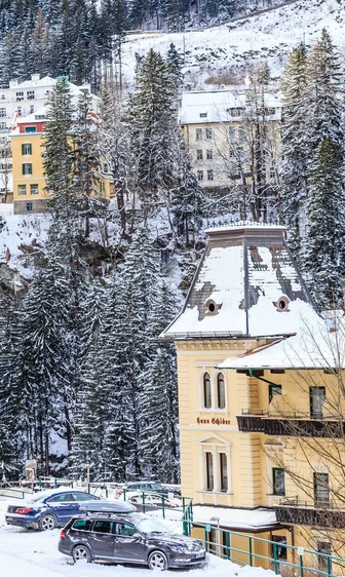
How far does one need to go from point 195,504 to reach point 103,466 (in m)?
25.3

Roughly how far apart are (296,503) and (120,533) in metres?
18.0

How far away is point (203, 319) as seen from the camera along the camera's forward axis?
5349 centimetres

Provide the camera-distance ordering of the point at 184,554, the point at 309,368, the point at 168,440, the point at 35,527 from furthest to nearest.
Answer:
the point at 168,440, the point at 309,368, the point at 35,527, the point at 184,554

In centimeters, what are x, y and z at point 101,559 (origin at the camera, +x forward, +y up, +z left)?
(3114, -736, 194)

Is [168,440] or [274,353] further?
[168,440]

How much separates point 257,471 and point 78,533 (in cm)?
2020

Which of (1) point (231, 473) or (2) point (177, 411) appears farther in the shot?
(2) point (177, 411)

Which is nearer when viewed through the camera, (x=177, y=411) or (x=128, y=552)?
(x=128, y=552)

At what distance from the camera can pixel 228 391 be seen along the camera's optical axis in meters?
52.1

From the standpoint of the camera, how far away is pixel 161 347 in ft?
255

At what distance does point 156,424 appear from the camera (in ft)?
249

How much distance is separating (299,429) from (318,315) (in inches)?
340

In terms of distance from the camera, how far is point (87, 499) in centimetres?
3785

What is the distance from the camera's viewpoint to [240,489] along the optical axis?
5077 centimetres

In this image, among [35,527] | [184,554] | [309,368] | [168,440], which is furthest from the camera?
[168,440]

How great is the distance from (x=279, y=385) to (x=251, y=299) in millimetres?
5041

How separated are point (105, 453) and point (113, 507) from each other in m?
43.8

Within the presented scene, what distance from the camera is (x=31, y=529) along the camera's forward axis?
37130 millimetres

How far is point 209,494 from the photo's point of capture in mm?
51456

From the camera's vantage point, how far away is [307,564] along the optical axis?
41697mm

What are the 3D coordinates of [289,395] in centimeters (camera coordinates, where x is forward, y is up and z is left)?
(4926, -462, -501)

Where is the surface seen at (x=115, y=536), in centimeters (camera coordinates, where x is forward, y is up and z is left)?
(3097, -670, 154)
